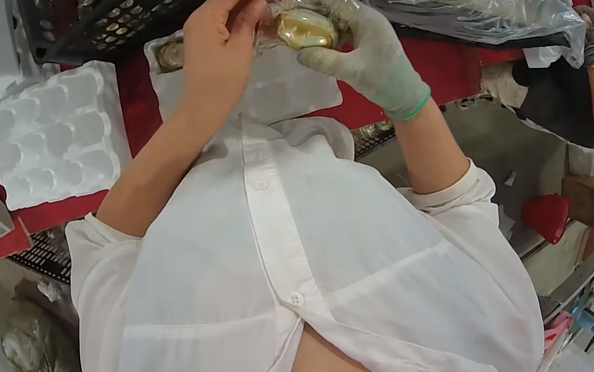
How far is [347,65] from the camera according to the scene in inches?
9.45

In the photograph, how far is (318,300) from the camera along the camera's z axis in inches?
7.31

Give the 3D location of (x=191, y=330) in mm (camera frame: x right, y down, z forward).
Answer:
(-70, 96, 173)

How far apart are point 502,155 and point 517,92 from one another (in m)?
1.107

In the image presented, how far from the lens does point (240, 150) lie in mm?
304

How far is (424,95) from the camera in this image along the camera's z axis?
25.9 centimetres

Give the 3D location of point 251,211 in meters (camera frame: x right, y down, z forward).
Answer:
(-0.033, 0.019, 0.220)

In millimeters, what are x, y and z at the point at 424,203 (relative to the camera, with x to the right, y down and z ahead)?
(158, 24, 351)

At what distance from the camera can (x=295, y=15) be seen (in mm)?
230

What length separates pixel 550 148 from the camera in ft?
5.382

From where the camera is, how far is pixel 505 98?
0.666m

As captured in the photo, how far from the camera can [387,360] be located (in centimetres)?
15.3

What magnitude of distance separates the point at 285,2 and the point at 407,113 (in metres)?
0.154

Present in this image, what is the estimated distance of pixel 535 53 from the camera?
1.804 ft

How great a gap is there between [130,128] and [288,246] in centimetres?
50.4

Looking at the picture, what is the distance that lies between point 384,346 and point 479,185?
0.258 m

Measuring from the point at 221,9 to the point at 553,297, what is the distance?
5.535ft
